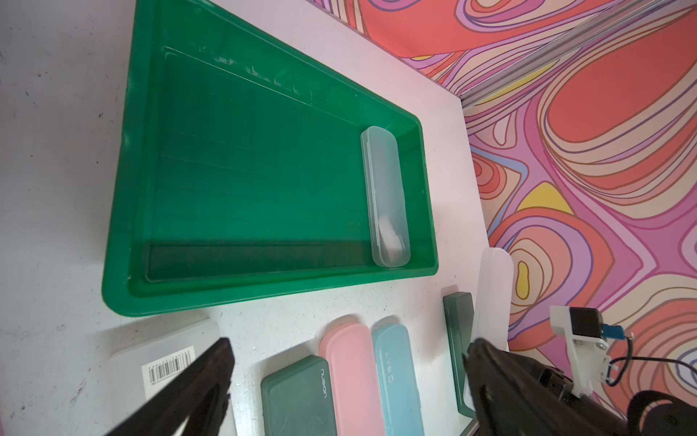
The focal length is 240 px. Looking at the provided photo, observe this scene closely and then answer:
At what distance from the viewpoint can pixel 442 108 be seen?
2.066 feet

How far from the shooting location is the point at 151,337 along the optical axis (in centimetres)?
19.9

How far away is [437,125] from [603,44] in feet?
1.24

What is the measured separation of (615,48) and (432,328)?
680 mm

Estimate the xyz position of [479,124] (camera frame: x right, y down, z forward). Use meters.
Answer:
(0.393, -0.256, 0.739)

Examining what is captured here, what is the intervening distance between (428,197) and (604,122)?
0.48 m

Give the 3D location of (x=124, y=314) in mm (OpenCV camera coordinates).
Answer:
(-137, 57, 148)

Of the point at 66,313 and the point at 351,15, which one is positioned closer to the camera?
the point at 66,313

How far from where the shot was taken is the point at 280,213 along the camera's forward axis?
11.26 inches

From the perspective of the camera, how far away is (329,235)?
12.80 inches

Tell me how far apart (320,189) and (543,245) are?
610 millimetres

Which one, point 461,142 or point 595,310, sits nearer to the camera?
point 595,310

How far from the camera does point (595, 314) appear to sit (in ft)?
0.95

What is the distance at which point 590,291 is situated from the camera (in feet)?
1.80

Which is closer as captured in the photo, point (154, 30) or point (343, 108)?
point (154, 30)

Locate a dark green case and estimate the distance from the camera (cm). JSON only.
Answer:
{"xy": [459, 327], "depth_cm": 45.6}

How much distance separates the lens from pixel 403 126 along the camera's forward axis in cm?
41.8

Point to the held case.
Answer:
[493,286]

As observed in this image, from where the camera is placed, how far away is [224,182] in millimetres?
253
